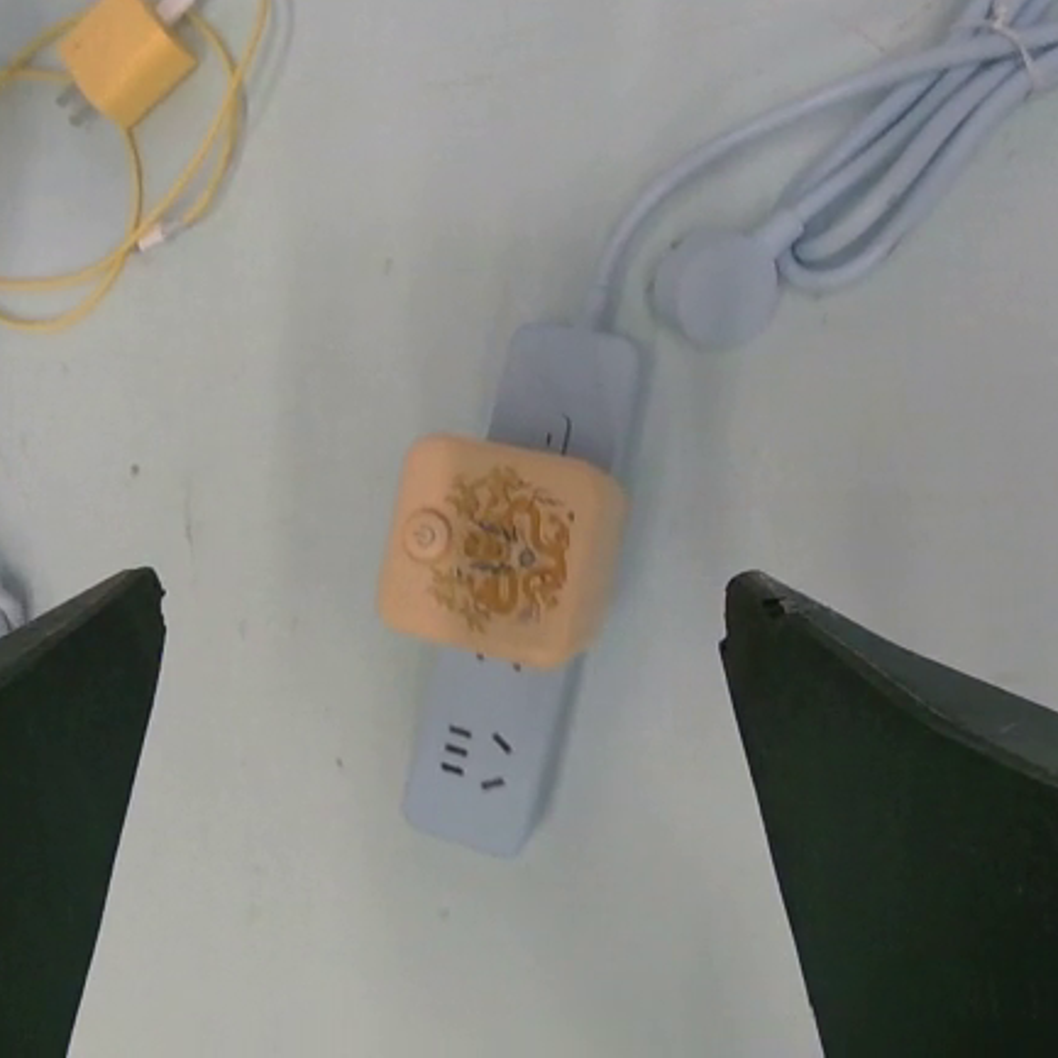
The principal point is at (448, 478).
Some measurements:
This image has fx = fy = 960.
- Please provide the camera-relative position of the yellow plug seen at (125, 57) as an (x, y, z) triple in cm, using the convention x right, y up, z backward.
= (-12.8, 16.8, -37.8)
